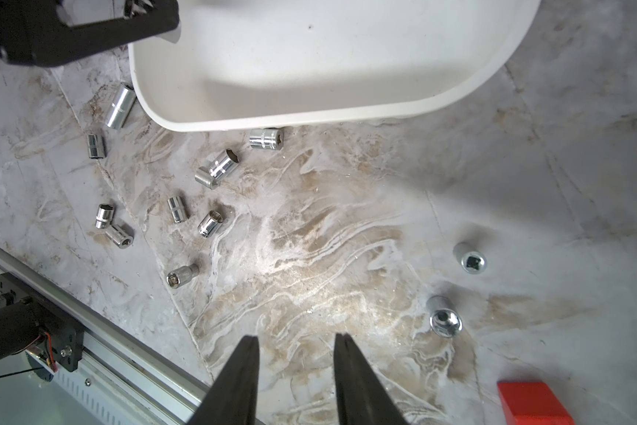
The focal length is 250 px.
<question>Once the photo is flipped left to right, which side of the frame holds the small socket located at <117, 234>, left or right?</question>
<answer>Right.</answer>
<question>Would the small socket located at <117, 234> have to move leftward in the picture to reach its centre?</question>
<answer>No.</answer>
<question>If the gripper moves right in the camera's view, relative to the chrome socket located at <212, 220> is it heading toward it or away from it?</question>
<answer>Away from it.</answer>
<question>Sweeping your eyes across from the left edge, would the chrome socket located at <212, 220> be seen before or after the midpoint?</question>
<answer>Before.</answer>
